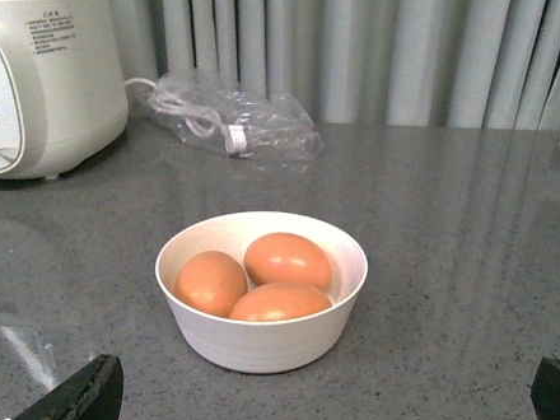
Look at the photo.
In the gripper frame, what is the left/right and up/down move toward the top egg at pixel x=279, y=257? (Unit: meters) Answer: Left: 0.008 meters, down: 0.082 meters
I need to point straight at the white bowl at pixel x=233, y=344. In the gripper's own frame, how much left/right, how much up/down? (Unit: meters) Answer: Left: 0.030 meters, down: 0.092 meters
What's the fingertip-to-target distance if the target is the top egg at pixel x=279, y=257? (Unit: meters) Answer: 0.205 meters
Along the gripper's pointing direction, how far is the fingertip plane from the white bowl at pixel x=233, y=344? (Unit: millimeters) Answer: 120 millimeters
